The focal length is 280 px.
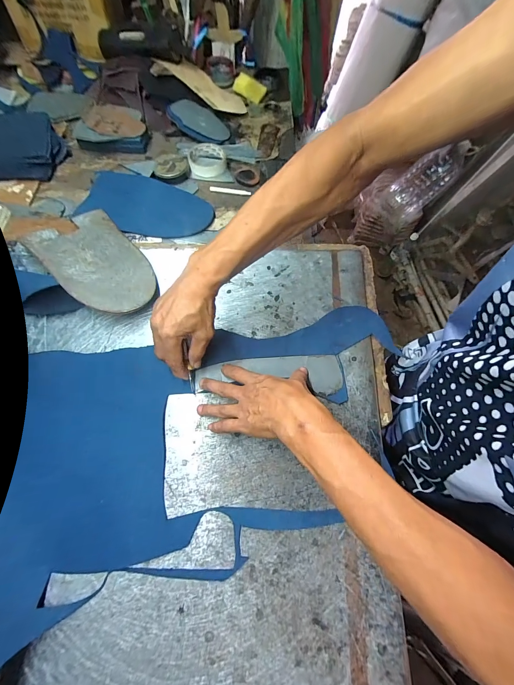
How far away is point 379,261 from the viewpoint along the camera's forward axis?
5.474 feet

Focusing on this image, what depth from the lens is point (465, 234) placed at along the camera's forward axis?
58.04 inches

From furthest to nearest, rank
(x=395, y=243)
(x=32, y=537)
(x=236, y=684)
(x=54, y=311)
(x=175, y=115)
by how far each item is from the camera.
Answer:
(x=395, y=243) > (x=175, y=115) > (x=54, y=311) > (x=32, y=537) > (x=236, y=684)

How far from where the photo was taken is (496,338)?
265 mm

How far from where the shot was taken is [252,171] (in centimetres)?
63.0

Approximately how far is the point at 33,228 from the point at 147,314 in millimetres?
298

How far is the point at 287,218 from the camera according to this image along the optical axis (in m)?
0.33

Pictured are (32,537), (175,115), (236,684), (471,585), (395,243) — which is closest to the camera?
(471,585)

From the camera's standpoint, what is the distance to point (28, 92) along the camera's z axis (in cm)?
73.0

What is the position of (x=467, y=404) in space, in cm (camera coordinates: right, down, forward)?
(21.6, 6.4, 29.1)

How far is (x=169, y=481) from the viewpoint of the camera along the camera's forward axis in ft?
1.21

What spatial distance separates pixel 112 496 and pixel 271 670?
0.26 metres

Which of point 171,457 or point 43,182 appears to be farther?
point 43,182

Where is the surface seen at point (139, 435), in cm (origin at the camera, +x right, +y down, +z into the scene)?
(-16.8, 13.3, 40.4)

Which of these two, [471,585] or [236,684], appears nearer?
[471,585]

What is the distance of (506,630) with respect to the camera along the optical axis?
6.47 inches

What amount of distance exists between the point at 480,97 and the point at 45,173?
0.76m

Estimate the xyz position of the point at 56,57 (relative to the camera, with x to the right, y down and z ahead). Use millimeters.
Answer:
(-531, -757, 752)

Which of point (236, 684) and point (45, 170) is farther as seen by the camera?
point (45, 170)

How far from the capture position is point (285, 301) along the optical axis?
47.4 centimetres

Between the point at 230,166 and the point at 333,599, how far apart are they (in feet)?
2.57

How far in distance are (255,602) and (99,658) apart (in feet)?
0.56

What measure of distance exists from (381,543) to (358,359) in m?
0.26
